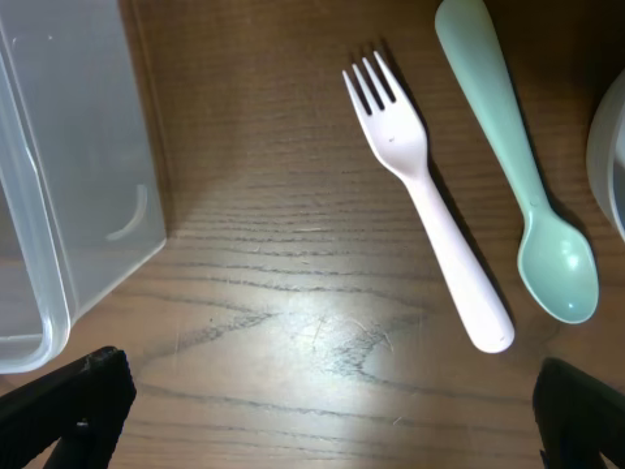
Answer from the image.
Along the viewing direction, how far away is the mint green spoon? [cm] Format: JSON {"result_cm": 20.1}
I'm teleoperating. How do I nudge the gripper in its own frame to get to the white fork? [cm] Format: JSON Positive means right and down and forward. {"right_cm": 3.0, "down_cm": -3.4, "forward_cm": 12.6}
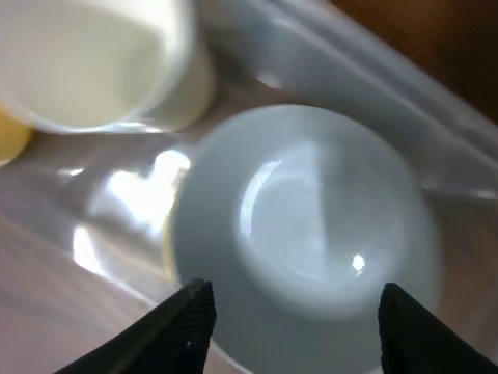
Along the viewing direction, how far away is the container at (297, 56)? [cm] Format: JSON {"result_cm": 20.5}
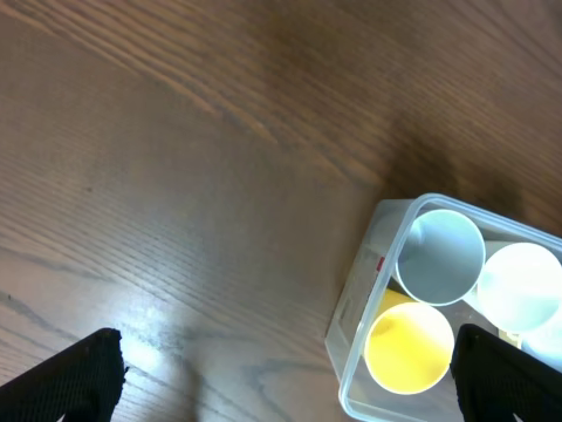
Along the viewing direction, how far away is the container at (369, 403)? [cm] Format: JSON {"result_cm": 31.6}
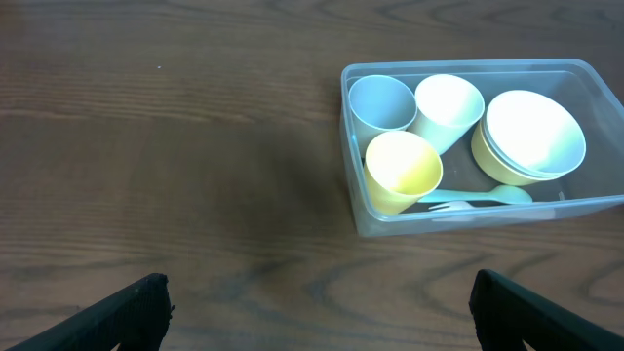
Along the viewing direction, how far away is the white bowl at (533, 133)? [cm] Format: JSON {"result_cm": 40.7}
